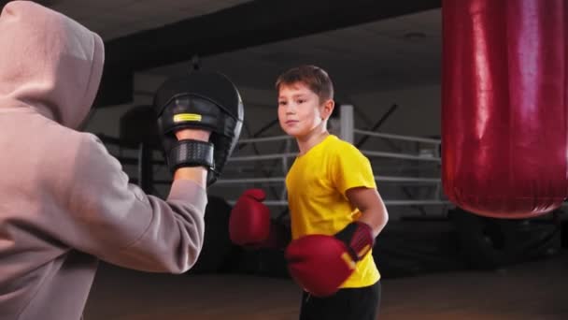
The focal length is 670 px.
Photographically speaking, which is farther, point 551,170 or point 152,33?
point 152,33

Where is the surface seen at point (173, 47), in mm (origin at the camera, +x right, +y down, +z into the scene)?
(-950, -966, 5754)

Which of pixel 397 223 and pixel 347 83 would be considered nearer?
pixel 397 223

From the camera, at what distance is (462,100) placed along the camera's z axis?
65.5 inches

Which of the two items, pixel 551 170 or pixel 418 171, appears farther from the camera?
pixel 418 171

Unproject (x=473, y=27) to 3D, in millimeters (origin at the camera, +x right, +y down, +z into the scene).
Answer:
(467, -326, 1655)

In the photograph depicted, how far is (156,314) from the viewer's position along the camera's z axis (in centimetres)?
319

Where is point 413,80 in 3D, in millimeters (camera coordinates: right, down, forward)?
(1654, -1009, 8570)

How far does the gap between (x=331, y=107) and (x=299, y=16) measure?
10.5ft

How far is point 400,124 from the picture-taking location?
9.03m

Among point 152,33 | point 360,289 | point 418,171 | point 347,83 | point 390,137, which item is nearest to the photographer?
point 360,289

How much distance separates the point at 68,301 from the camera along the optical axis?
79 centimetres

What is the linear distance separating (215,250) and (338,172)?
3.31 m

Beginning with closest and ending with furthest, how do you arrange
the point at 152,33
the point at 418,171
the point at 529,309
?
1. the point at 529,309
2. the point at 152,33
3. the point at 418,171

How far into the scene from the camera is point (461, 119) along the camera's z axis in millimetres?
1661

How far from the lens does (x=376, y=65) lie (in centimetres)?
764

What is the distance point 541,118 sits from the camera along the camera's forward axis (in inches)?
62.8

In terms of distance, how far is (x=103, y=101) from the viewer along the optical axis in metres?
7.26

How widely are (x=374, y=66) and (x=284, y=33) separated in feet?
9.03

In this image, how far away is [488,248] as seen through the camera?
16.7 feet

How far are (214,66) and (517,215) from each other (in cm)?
639

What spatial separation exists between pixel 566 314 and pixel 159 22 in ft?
13.1

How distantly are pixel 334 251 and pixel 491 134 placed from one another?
495mm
